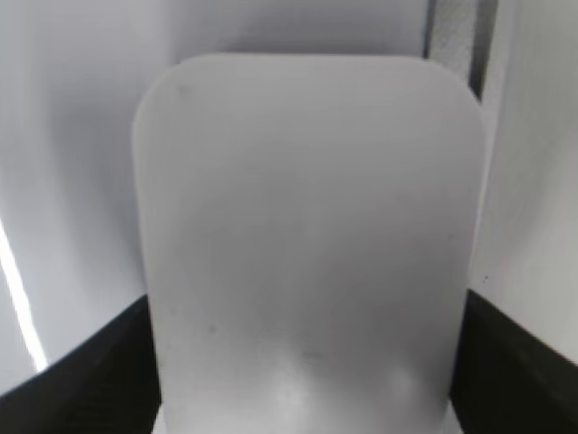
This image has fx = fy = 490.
In the wrist camera image, pointing straight at the eraser located at <309, 261> requires the gripper to move up.
In camera coordinates, the eraser located at <309, 261> has a depth of 3.7 inches.
